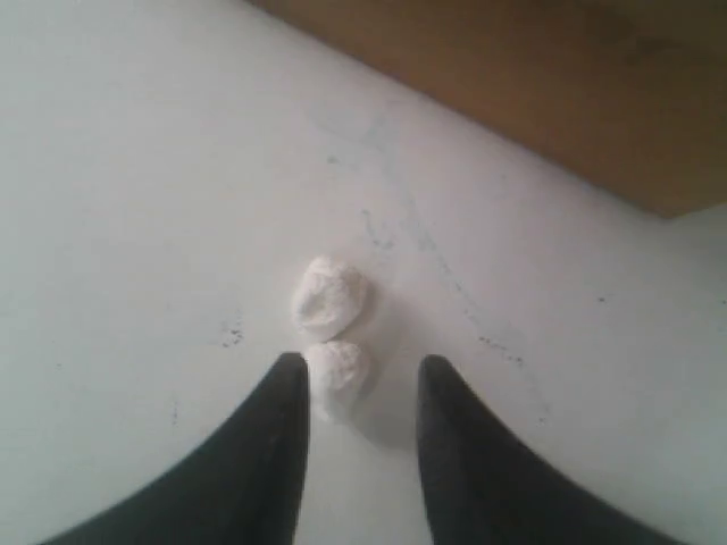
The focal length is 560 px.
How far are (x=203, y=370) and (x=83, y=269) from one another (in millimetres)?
43

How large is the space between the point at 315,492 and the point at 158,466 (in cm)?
4.4

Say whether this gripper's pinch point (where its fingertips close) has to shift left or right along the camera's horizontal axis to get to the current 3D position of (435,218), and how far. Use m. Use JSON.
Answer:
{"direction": "right", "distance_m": 0.022}

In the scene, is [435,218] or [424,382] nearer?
[424,382]

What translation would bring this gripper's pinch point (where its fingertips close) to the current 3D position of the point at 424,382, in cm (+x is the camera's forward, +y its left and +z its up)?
(-1.4, -1.2, 0.7)

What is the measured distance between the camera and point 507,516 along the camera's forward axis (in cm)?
6.4

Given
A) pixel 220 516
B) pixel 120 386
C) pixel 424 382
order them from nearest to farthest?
pixel 220 516 → pixel 424 382 → pixel 120 386

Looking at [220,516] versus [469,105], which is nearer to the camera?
[220,516]

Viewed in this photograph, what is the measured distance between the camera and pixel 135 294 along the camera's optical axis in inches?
6.19

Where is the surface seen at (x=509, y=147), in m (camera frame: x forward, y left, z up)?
(0.168, -0.044, 0.030)

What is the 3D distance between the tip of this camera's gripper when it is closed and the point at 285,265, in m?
0.053

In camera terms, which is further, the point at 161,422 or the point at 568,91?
the point at 161,422

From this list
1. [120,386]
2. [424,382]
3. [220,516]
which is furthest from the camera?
[120,386]

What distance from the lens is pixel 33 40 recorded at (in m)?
0.158

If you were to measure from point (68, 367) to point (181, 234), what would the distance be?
0.155 feet

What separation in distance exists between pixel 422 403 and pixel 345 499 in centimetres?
6.8

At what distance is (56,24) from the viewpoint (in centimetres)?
15.9

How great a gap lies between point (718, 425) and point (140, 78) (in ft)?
0.651

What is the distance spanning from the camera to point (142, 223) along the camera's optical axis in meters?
0.158

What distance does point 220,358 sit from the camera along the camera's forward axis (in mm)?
159

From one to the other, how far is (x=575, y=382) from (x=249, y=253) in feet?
0.338

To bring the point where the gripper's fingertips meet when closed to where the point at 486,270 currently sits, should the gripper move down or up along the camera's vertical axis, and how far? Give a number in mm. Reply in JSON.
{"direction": "up", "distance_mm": 25}

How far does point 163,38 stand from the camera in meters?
0.161

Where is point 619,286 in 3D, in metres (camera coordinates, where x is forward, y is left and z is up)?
(0.169, -0.077, -0.012)

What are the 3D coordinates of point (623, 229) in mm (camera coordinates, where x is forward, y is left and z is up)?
(170, -79, 6)

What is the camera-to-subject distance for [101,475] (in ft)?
0.509

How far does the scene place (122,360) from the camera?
0.513 ft
